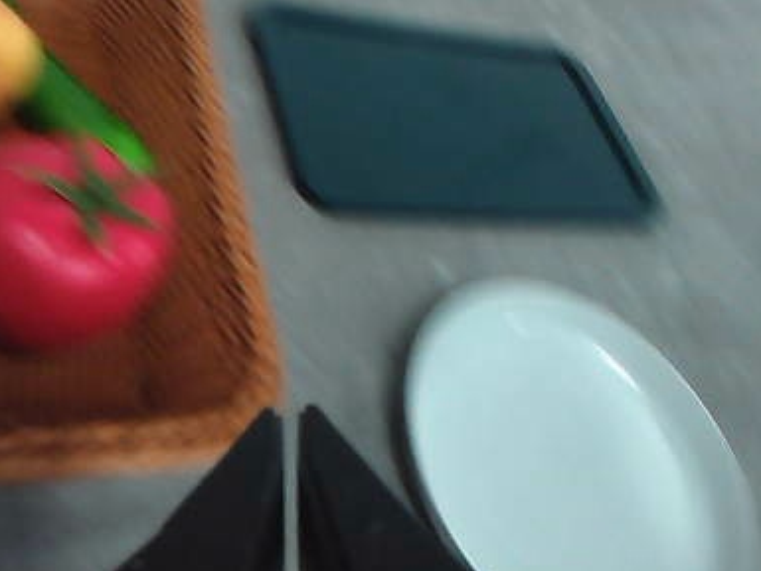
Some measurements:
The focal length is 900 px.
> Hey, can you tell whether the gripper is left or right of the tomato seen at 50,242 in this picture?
right
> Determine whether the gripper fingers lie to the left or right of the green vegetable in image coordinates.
right
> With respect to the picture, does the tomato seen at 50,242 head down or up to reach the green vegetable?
up
